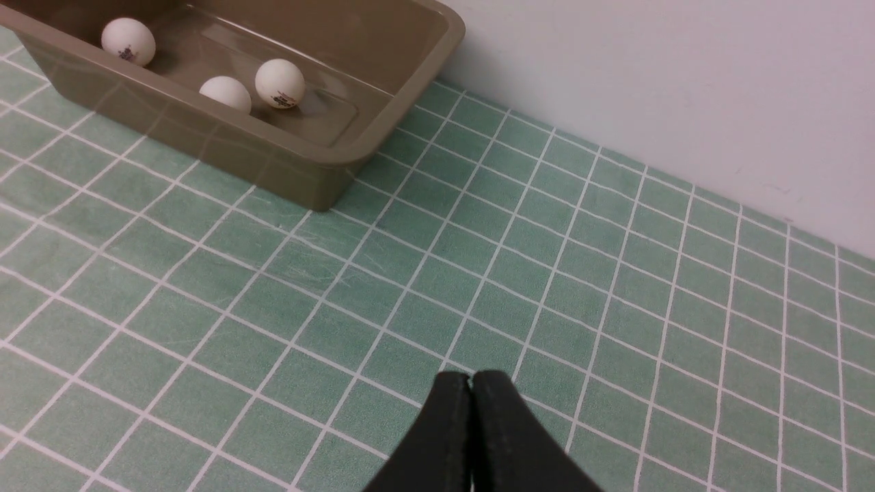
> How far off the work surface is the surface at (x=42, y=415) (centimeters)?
It's 0.0 cm up.
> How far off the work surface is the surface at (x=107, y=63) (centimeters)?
Its height is 8.4 cm.
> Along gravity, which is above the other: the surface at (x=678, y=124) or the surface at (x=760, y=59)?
The surface at (x=760, y=59) is higher.
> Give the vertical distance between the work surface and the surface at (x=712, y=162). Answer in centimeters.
It's 3.0 cm up.
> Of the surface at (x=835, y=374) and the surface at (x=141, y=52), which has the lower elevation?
The surface at (x=835, y=374) is lower.
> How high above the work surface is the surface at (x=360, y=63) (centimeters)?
It's 1.6 cm up.
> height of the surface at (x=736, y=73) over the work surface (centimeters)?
Its height is 11.7 cm.
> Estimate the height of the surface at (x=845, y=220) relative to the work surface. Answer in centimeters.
It's 2.8 cm up.
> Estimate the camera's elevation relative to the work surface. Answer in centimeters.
It's 36.8 cm up.
